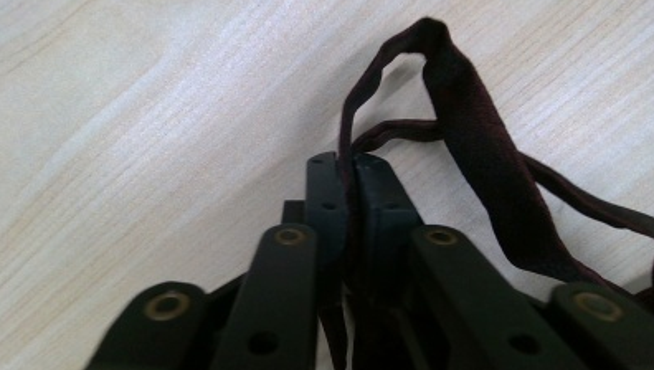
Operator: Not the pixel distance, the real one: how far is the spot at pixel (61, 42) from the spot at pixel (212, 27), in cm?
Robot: 5 cm
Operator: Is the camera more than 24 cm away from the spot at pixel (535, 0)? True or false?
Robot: false
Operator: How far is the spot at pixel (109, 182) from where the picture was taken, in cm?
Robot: 11 cm
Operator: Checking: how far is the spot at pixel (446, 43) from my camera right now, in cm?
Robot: 9 cm
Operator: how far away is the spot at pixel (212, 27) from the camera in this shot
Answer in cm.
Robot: 11 cm
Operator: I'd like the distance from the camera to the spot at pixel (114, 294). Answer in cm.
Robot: 12 cm
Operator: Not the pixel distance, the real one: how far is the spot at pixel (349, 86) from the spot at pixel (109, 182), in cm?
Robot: 8 cm
